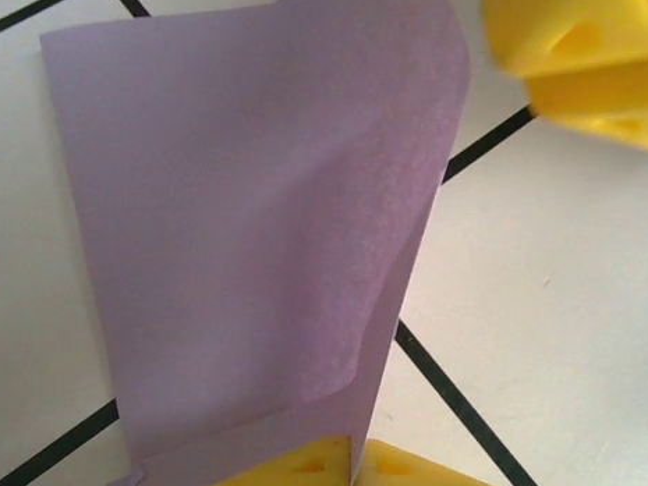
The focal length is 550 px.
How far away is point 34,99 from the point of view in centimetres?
13.7

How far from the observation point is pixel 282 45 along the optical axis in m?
0.145

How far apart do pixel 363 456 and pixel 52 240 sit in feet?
0.282

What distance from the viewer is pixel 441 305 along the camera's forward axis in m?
0.121

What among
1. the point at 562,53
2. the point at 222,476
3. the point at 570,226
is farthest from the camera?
the point at 570,226

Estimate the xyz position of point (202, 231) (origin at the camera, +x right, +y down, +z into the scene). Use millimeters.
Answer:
(-27, -2, 125)

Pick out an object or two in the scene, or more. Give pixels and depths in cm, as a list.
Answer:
- paper (245, 208): 12.8 cm

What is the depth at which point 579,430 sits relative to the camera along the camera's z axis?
0.112 m

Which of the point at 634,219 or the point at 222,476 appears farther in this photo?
the point at 634,219

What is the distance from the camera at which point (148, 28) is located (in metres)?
0.146

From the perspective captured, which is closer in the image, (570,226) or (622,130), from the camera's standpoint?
(622,130)

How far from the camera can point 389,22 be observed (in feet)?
0.488

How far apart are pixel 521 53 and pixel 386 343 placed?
0.066 m

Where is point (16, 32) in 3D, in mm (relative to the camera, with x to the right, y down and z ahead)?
(-79, -54, 144)

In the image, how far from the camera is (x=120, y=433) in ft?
0.360

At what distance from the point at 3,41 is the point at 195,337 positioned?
0.306ft

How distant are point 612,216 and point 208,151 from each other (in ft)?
0.322

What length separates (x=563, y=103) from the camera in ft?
0.282
